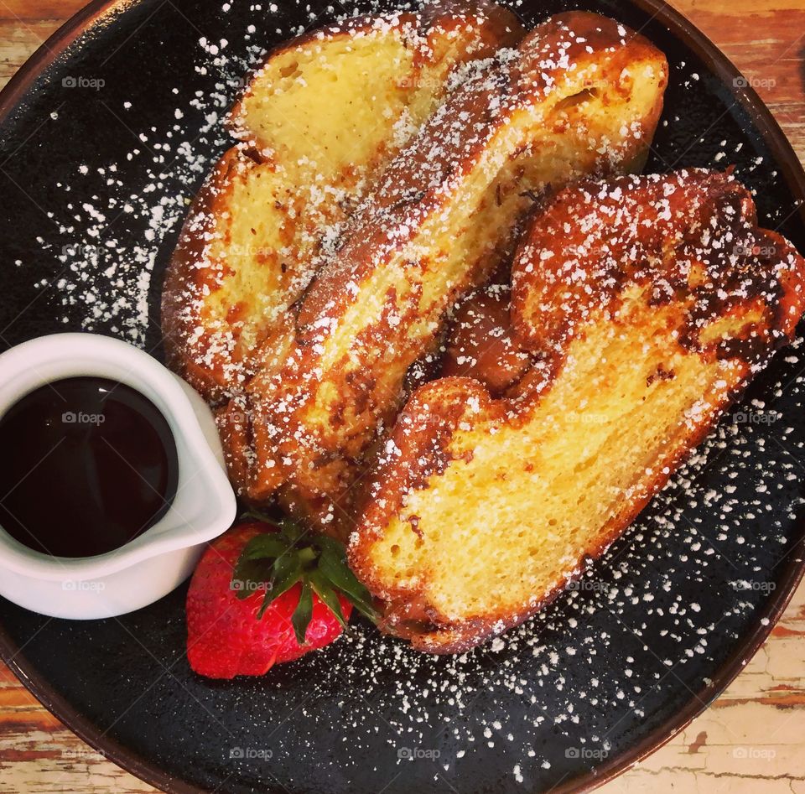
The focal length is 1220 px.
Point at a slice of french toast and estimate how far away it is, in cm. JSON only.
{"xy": [440, 242], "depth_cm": 31.6}
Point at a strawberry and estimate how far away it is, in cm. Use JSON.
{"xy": [267, 599], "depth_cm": 30.8}
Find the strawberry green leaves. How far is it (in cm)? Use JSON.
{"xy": [295, 568], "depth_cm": 31.2}
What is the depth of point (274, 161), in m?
0.336
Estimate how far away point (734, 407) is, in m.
0.336
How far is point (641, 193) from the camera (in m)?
0.315
